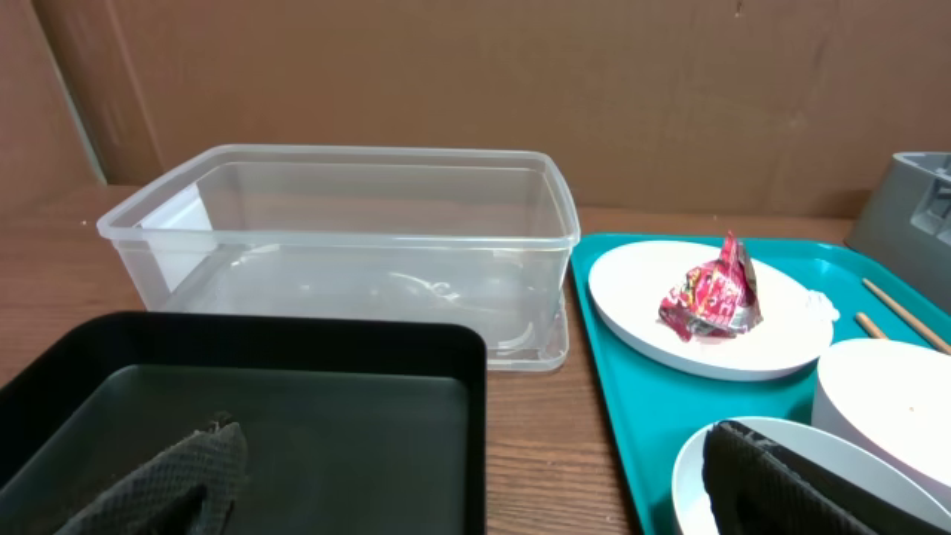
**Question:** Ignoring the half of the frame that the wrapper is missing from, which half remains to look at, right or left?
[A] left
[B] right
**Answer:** B

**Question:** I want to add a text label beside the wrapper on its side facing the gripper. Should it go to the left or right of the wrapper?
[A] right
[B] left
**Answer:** B

